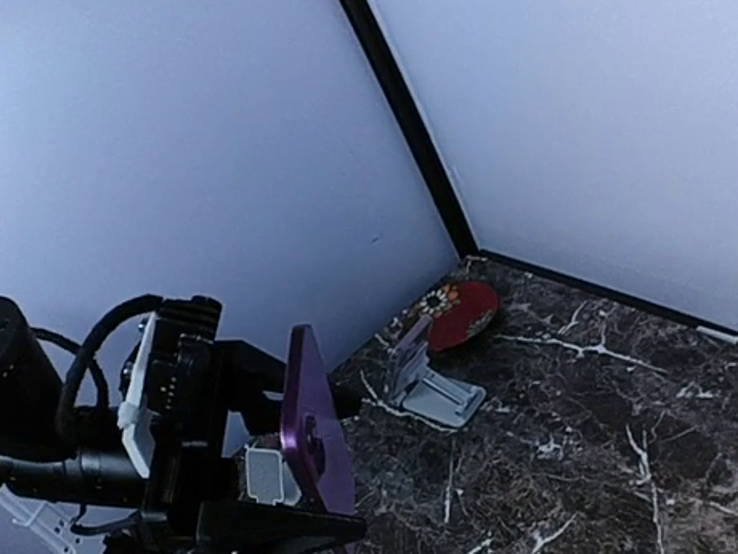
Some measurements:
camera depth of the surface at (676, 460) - 48.7 cm.
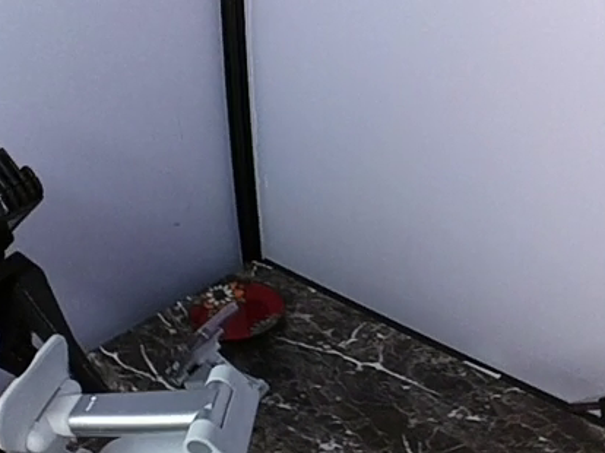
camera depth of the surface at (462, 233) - 65.7 cm.
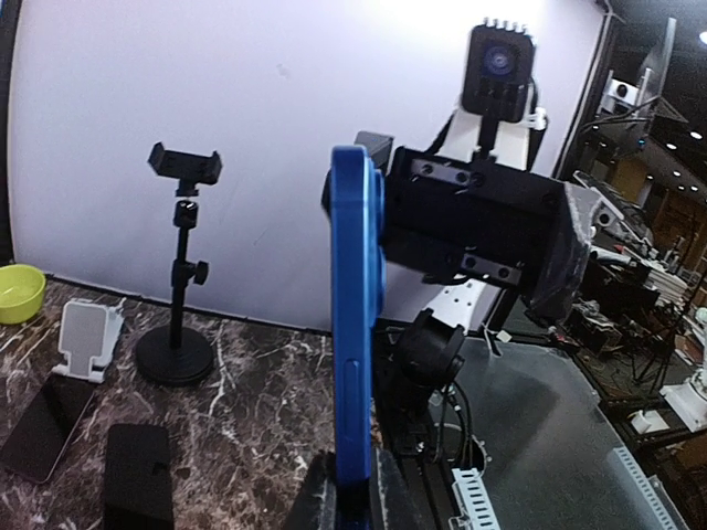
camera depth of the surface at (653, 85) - 42.2 cm.
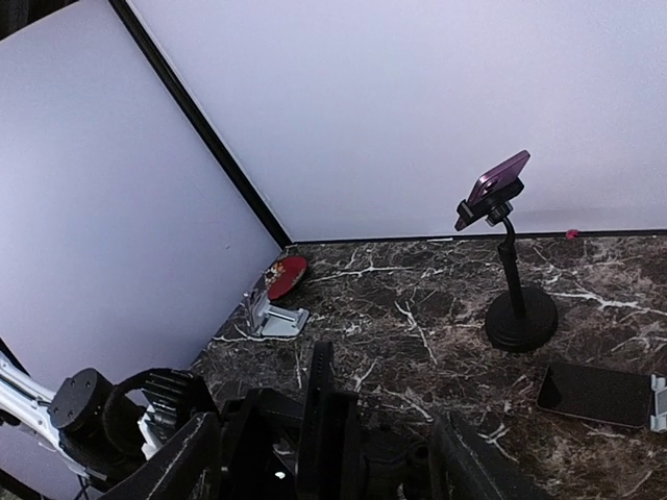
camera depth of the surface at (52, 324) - 62.3 cm.
